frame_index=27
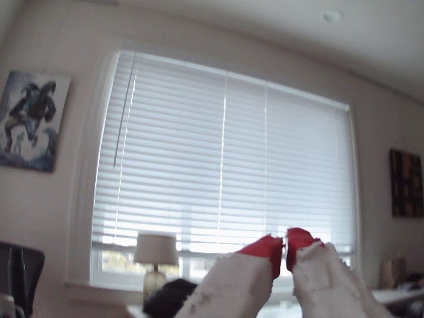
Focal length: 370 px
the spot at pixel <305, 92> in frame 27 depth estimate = 1.48 m
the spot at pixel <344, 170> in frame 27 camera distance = 1.44 m
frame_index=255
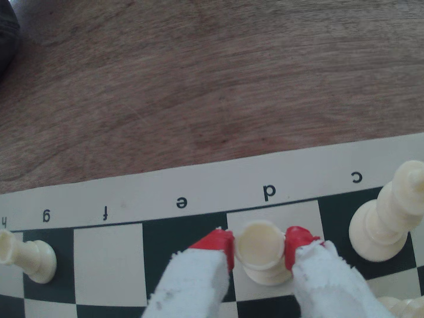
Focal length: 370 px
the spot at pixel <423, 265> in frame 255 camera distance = 0.12 m
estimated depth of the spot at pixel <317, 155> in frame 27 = 1.41 m
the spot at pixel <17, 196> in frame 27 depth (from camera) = 0.96 m
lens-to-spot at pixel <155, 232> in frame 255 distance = 0.15 m
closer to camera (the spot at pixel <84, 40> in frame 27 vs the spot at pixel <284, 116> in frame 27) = The spot at pixel <84, 40> in frame 27
